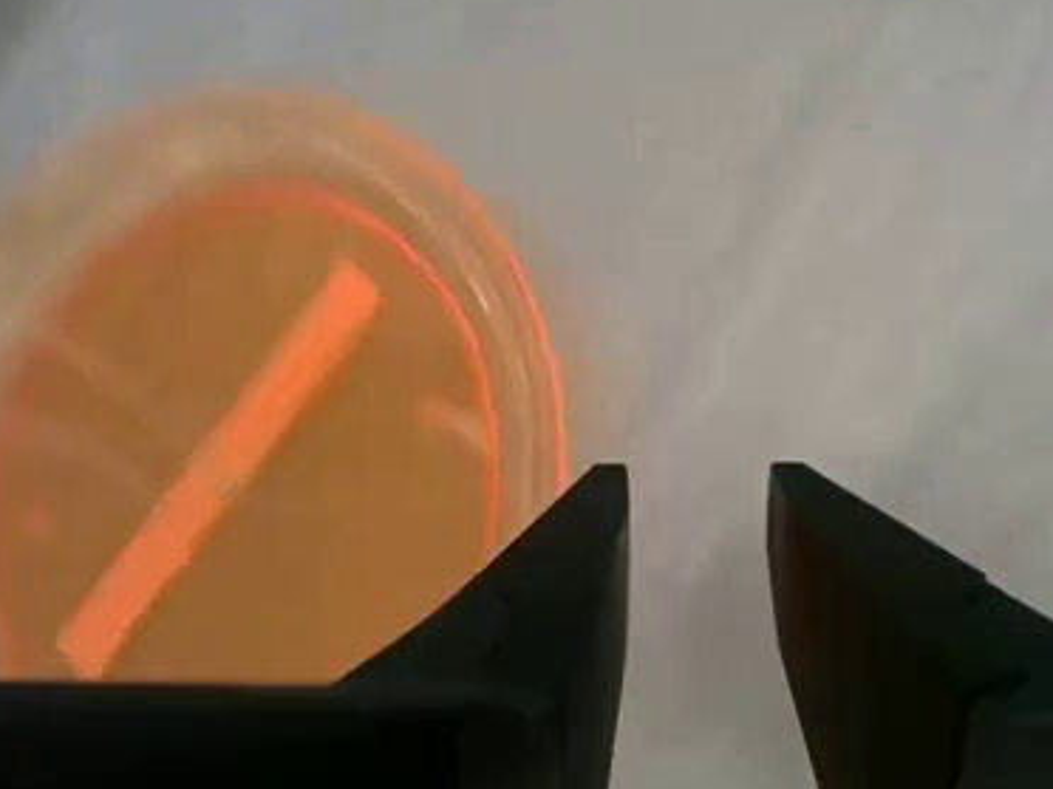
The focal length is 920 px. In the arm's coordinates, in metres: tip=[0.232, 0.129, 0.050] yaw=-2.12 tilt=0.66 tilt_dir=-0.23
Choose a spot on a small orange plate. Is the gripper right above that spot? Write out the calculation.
Small orange plate: at (205, 431)
Going straight down, the gripper lands at: (748, 533)
Offset right in the picture ~ -0.117 m
Offset up in the picture ~ 0.025 m
Picture right, in the arm's axes = (cos(yaw), sin(yaw)) = (cos(-2.12), sin(-2.12)) = (-0.522, -0.853)
Picture up, in the arm's axes = (-sin(yaw), cos(yaw)) = (0.853, -0.522)
Move = offset right * picture right + offset up * picture up = -0.117 * (-0.522, -0.853) + 0.025 * (0.853, -0.522) = (0.082, 0.087) m
Target = tip + move = (0.232, 0.129) + (0.082, 0.087) = (0.314, 0.216) m
Distance to move = sqrt(0.082**2 + 0.087**2) = 0.120 m
Lined up (within 0.02 m)? 0.120 >= 0.02, so no
